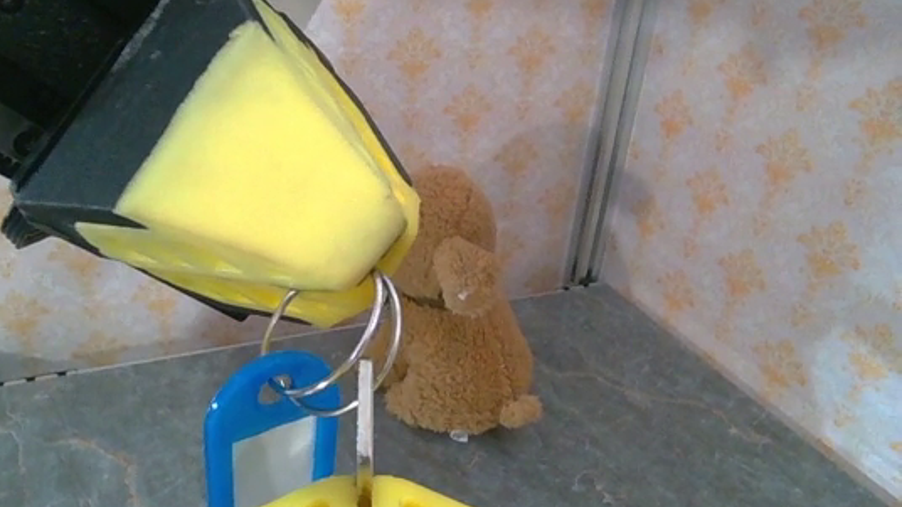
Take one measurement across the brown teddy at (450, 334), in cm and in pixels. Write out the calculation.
True size ≈ 22.9 cm
Edge pixels: (422, 170), (468, 432)
Apparent size = √((468 - 422)² + (432 - 170)²) = 266 px
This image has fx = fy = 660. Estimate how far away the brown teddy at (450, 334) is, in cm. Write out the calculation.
Distance from the camera = focal length · true size / apparent size = 660 · 22.9 / 266 = 56.8 cm
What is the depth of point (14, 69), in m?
0.130
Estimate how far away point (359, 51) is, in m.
0.672
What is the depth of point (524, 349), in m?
0.590
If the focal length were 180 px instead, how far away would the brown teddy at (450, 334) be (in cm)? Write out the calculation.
Distance from the camera = focal length · true size / apparent size = 180 · 22.9 / 266 = 15.5 cm
